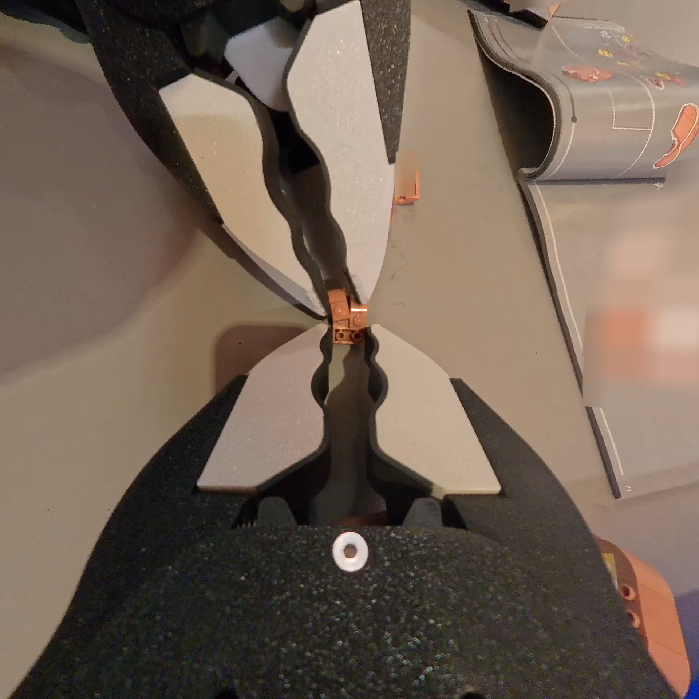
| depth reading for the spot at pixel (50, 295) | 13.8 cm |
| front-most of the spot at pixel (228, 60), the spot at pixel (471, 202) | the spot at pixel (228, 60) |
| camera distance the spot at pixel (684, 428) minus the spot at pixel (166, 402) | 2.8 cm |
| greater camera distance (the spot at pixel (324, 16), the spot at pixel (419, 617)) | the spot at pixel (324, 16) |
